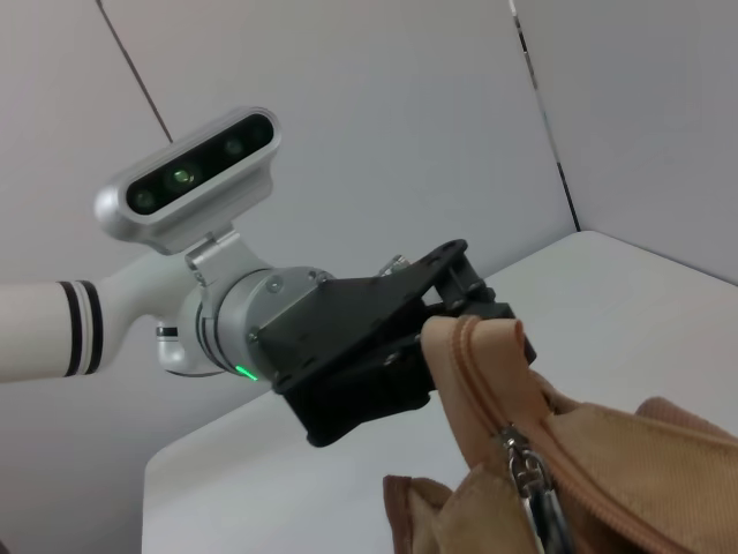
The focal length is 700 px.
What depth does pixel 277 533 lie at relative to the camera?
607 mm

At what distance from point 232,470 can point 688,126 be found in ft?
1.800

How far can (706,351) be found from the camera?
59.9 centimetres

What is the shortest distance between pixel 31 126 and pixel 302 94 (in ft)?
0.905

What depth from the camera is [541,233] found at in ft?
2.989

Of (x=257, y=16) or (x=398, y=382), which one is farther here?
(x=257, y=16)

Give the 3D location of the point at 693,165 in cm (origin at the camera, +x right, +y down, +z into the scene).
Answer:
(29.3, -10.4, 65.2)

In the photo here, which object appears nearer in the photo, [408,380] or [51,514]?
[408,380]

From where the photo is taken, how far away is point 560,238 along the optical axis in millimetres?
921

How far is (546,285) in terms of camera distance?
80.3cm

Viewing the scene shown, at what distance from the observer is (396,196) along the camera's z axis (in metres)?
0.840

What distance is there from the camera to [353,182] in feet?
2.689

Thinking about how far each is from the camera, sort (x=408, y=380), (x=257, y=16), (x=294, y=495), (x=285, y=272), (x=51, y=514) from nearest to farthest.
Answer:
(x=408, y=380), (x=285, y=272), (x=294, y=495), (x=257, y=16), (x=51, y=514)

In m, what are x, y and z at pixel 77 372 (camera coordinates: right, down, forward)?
(-0.181, 0.057, 0.427)

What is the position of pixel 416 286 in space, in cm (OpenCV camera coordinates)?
(1.4, 0.3, 24.7)

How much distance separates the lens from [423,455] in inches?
24.49

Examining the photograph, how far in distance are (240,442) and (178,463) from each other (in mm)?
76

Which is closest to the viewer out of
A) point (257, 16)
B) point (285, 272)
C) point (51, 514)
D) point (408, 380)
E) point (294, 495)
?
point (408, 380)

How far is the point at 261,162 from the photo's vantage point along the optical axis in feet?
1.129

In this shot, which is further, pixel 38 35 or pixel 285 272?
pixel 38 35

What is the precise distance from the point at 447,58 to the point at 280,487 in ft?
1.650

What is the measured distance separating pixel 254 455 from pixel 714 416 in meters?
0.436

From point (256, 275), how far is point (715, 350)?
0.432m
